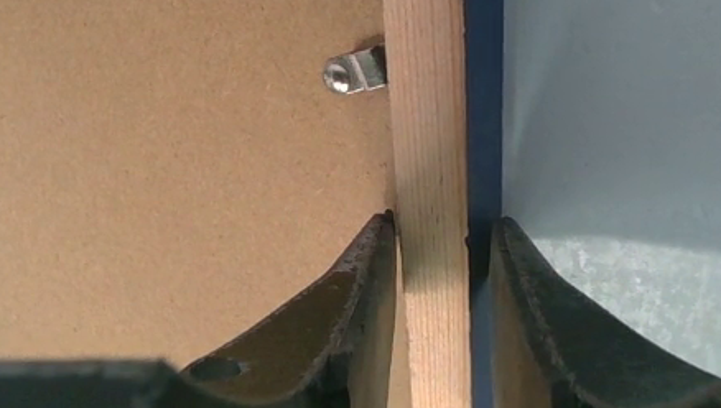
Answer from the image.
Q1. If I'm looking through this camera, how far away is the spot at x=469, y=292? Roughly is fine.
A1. Roughly 6 inches.

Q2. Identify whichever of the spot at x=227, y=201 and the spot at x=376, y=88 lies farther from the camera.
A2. The spot at x=227, y=201.

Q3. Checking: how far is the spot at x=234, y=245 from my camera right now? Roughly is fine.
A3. Roughly 8 inches.

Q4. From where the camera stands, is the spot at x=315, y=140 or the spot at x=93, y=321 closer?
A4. The spot at x=315, y=140.

